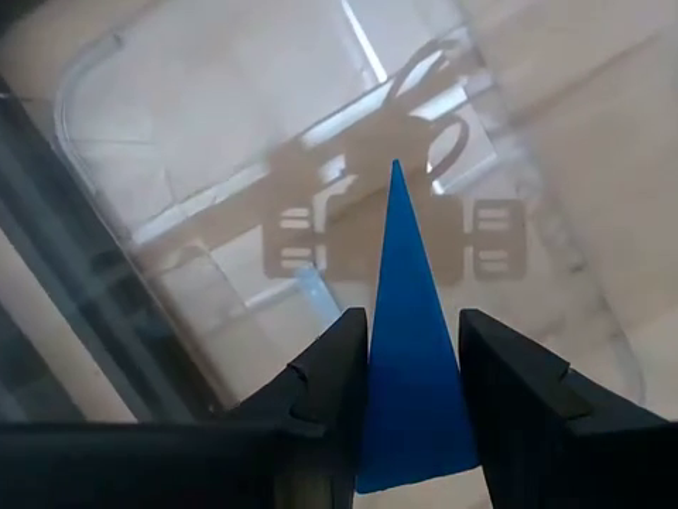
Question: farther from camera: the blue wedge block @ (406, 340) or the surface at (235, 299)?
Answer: The surface at (235, 299).

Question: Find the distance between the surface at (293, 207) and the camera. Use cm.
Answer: 17.1 centimetres.

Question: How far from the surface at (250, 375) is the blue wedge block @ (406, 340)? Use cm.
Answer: 11.1 centimetres.

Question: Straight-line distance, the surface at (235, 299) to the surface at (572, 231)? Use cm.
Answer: 12.9 centimetres.

